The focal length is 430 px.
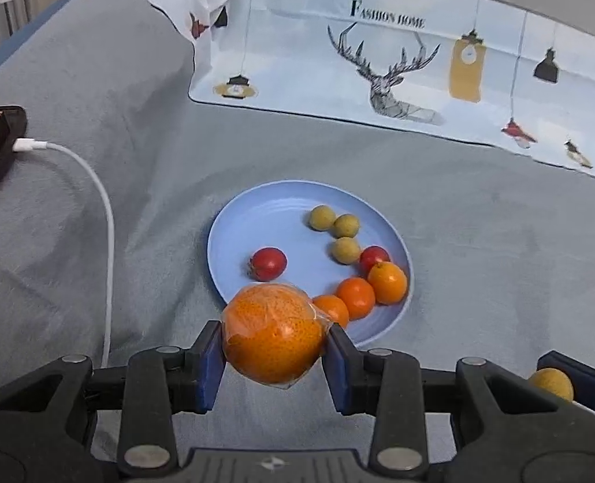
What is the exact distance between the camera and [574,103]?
2.190 ft

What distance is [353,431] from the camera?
0.311 m

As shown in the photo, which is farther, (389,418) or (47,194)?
(47,194)

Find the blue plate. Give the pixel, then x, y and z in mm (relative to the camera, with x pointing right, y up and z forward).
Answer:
(266, 217), at (-32, 24, 433)

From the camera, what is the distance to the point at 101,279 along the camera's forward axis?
311 millimetres

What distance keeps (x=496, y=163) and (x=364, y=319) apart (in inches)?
14.43

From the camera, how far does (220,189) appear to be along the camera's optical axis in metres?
0.454

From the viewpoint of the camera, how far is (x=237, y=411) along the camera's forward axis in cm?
30.1

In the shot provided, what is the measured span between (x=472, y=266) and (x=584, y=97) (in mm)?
516

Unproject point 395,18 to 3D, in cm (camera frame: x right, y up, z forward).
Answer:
(16.3, 36.1, 61.8)

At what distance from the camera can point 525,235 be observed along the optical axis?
499 mm

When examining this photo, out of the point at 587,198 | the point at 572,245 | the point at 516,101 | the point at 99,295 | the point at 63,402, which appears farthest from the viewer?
the point at 516,101

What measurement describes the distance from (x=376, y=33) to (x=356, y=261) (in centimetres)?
42.4

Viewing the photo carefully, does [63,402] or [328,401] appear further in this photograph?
[328,401]

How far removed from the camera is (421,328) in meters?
0.388

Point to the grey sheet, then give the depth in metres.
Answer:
(520, 258), 0.472 metres

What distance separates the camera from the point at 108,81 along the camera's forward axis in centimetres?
33.6

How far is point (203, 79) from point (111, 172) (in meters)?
0.330

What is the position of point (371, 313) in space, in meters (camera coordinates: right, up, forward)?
(0.067, -0.065, 0.384)
